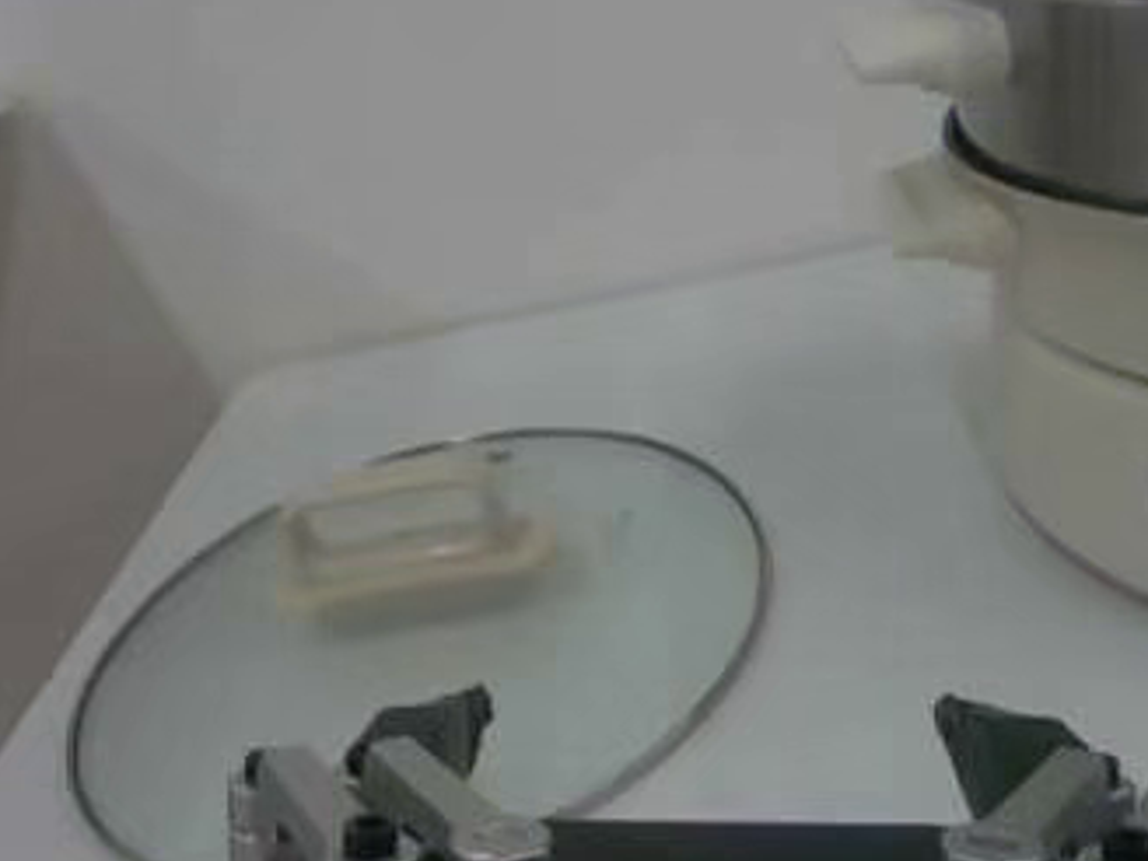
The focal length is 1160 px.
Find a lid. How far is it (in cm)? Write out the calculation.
Pixel: (523, 561)
Endpoints: (72, 729), (768, 567)
Size in the image = sqrt((768 - 72)^2 + (729 - 567)^2) = 715 px
True size ≈ 28.2 cm
Depth = focal length * true size / size in the image = 1160 * 28.2 / 715 = 45.8 cm
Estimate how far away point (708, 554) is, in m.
0.473
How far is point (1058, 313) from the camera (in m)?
0.365
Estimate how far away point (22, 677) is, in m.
0.899
